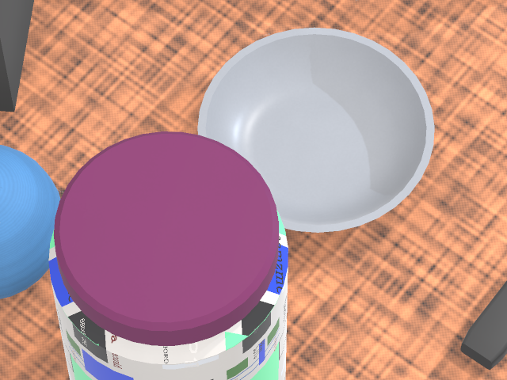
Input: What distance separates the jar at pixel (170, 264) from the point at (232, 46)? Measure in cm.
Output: 19.4 centimetres
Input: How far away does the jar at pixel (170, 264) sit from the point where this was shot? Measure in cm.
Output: 69.7 centimetres
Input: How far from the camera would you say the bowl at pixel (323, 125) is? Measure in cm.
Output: 85.1 centimetres
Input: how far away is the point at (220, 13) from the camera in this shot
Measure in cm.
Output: 88.0 centimetres
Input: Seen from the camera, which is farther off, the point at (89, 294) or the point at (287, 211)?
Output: the point at (287, 211)
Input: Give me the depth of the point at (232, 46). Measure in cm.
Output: 87.3 centimetres
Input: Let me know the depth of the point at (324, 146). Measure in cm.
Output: 84.7 centimetres
